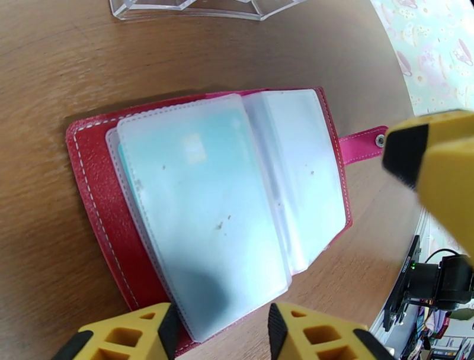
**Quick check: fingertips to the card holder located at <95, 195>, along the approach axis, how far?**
0.6 centimetres.

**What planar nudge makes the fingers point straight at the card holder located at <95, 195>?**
Left by 4.5 centimetres, then up by 4.8 centimetres.

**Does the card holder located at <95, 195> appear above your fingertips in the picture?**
Yes.

